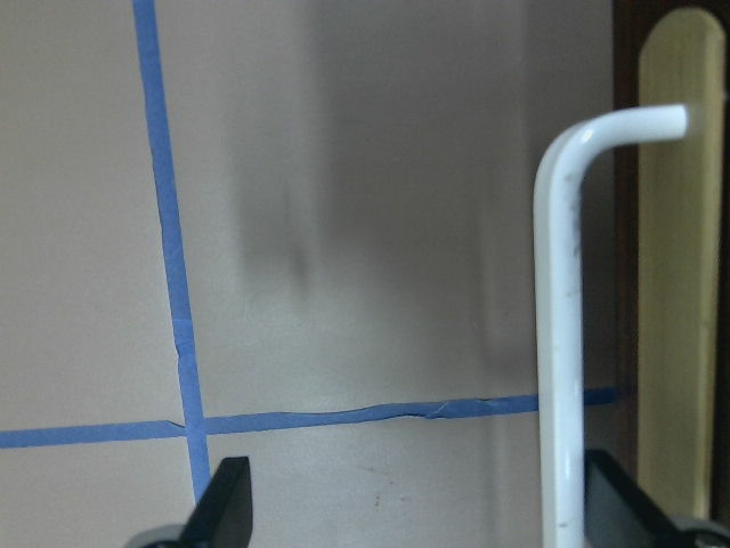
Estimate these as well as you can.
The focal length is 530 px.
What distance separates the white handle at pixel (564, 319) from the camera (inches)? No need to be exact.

6 in.

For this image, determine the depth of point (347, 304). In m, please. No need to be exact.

0.28 m.

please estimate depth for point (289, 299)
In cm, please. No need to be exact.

28 cm.

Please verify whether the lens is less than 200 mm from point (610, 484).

Yes.

